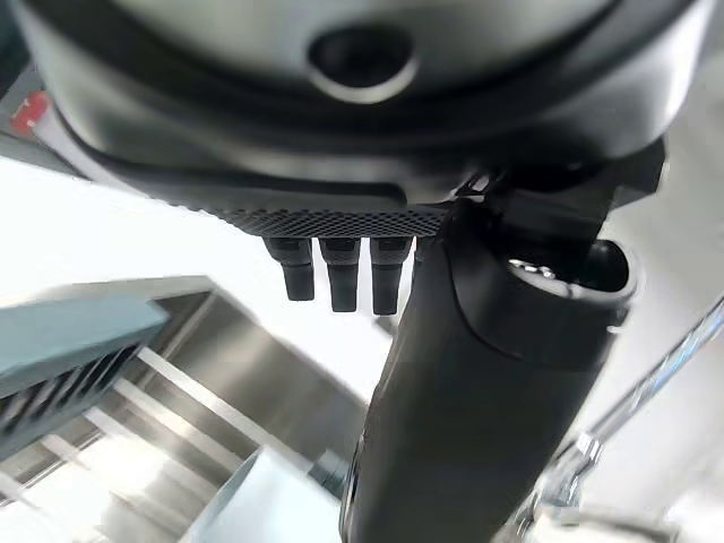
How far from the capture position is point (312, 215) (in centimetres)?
7.5

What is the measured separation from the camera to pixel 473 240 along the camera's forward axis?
0.197 ft

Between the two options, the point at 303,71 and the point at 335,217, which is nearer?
the point at 303,71

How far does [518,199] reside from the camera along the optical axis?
0.057 m

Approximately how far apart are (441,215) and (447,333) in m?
0.026

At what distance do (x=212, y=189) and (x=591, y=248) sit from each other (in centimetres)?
6.9

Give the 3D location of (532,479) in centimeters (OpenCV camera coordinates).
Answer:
(3.4, 4.3, 7.6)

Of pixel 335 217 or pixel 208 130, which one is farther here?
pixel 335 217

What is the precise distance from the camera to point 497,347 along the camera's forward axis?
6.2 cm

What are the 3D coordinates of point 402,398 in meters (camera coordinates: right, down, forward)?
(0.006, 0.026, 0.079)

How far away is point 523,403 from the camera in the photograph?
6.6 centimetres

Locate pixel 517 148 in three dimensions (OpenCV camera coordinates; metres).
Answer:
(0.022, -0.022, 0.055)

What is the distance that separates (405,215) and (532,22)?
0.124 ft

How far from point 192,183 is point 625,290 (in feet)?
0.252

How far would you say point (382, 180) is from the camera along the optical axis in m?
0.059

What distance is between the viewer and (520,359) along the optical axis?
0.062m

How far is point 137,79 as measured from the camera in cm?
4.9

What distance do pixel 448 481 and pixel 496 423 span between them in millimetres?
22

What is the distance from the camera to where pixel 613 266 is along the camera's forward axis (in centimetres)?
6.1
